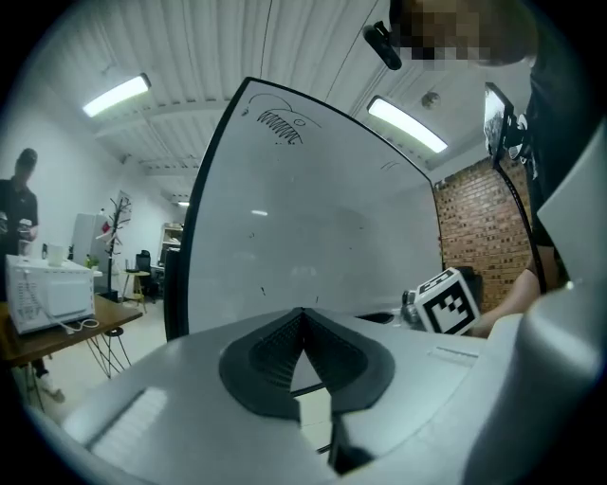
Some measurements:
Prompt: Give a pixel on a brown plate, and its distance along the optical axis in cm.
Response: This image doesn't seem to have a brown plate in it.

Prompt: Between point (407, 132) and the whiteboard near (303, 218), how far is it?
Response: 176 centimeters

